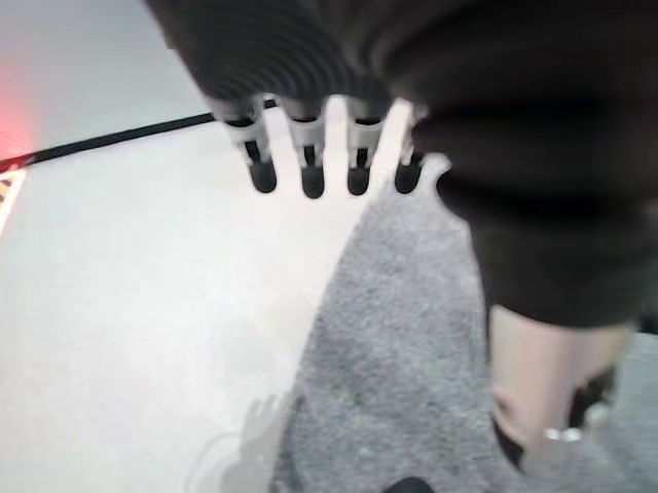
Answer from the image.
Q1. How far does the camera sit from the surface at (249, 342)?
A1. Maybe 0.621 meters.

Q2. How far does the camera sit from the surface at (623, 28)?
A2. Maybe 0.048 meters.

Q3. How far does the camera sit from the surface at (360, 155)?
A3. Maybe 0.213 meters.

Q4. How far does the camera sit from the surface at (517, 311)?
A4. Maybe 0.069 meters.

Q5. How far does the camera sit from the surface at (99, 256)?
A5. Maybe 0.712 meters.

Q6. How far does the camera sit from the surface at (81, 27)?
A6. Maybe 0.711 meters.

